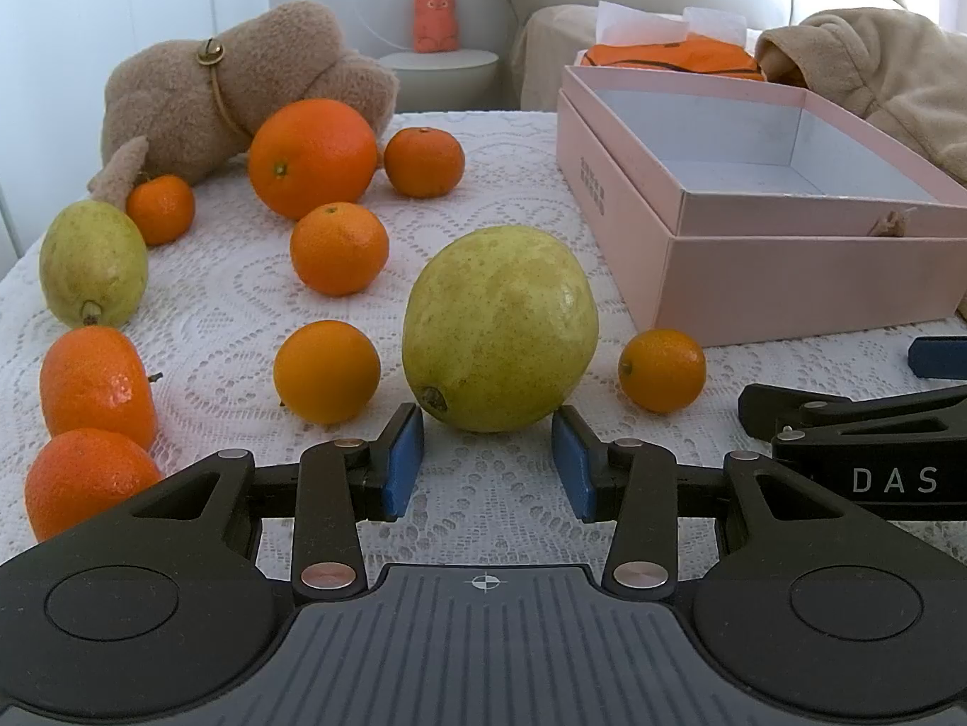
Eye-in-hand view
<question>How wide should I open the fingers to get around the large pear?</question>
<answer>5.6cm</answer>
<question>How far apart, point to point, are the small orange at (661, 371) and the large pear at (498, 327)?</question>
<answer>6.0cm</answer>
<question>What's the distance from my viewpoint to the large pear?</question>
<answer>13.8cm</answer>
